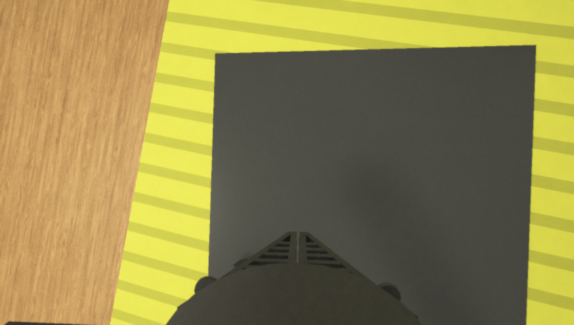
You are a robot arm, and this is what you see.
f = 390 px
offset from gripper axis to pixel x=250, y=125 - Left 6 cm, then up 2 cm.
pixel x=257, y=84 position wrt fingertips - Left 5 cm, then up 6 cm, then forward 32 cm.
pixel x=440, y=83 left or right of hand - Right.
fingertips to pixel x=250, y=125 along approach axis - 31 cm.
